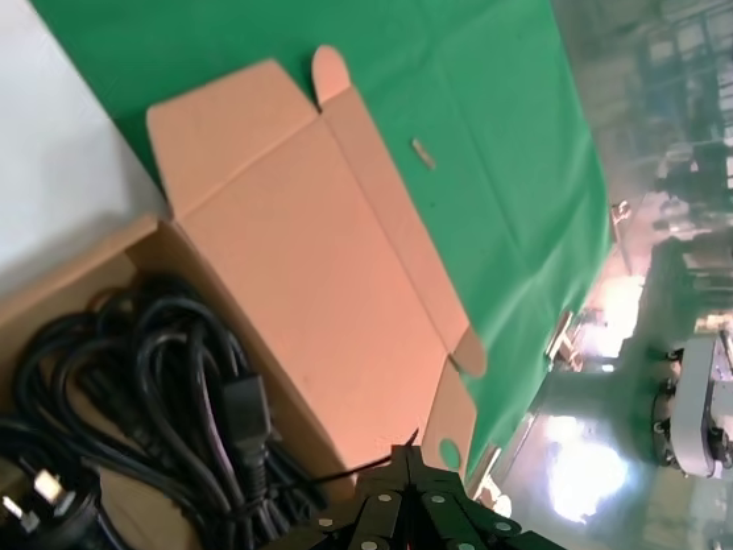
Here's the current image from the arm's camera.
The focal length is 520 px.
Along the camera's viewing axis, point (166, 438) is 0.8ft out.
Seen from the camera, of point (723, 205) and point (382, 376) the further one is point (723, 205).
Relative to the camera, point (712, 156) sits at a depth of 14.2ft.
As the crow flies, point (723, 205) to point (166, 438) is 17.9ft.
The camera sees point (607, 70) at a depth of 9.3ft.
